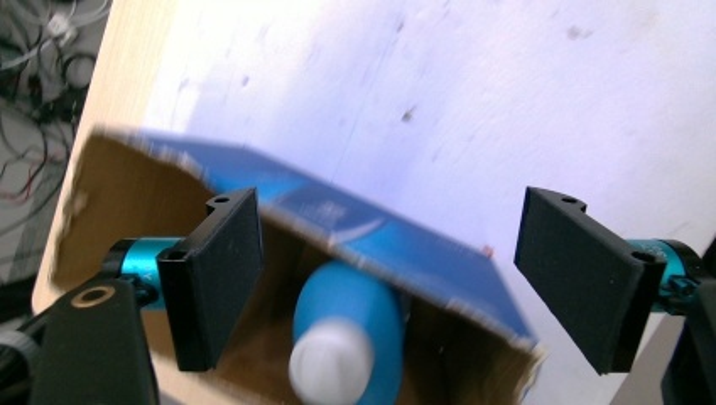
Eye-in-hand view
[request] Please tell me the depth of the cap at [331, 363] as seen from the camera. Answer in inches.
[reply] 5.6 in.
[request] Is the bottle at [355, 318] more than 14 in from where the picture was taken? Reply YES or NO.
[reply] NO.
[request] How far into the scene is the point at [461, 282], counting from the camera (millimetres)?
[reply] Approximately 199 mm.
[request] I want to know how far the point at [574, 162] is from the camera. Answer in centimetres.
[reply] 29.7 cm or so.
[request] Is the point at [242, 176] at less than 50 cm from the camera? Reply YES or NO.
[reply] YES.
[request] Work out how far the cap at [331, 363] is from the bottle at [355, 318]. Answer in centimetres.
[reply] ~2.1 cm
